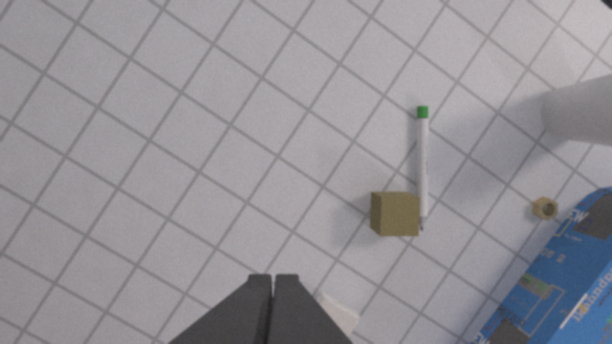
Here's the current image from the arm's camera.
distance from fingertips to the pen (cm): 29.2
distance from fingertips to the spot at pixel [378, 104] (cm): 29.1
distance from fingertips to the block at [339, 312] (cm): 28.4
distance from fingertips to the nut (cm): 37.9
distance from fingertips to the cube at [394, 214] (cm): 25.6
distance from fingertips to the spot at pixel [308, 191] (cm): 26.6
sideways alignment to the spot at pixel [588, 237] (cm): right 26.0
